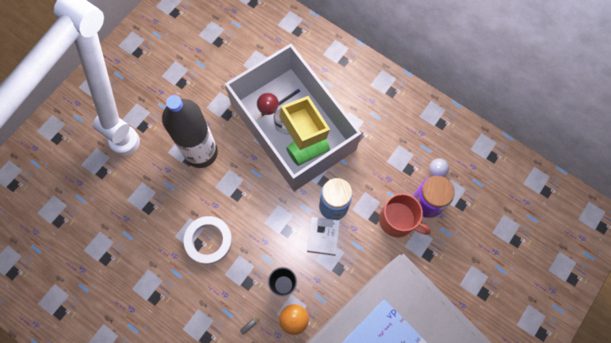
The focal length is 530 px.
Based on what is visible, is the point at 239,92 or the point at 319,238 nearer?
the point at 319,238

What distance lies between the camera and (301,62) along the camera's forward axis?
4.380 ft

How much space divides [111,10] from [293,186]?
0.700 m

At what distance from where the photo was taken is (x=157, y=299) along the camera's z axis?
126.5 centimetres

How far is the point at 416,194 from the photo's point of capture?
1287 mm

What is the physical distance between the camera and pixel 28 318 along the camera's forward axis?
1248 millimetres

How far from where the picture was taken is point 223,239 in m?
1.285

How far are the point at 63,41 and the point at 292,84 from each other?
636 mm

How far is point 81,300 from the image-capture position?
1.262 metres

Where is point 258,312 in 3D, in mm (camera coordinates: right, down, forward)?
(-113, 338, 1257)

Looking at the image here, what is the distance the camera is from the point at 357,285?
1.278 metres

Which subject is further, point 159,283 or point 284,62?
point 284,62

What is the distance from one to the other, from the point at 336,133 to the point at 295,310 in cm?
47.4

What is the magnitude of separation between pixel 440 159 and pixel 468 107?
12.32 inches

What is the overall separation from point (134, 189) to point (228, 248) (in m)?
0.294

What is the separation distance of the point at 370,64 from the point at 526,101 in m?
0.419

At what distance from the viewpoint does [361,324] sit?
876mm

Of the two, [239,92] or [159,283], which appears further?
[239,92]

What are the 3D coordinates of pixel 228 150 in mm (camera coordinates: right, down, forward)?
(-203, -55, 1379)

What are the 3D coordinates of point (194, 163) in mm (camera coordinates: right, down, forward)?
(-280, -20, 1330)

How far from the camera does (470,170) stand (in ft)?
4.490
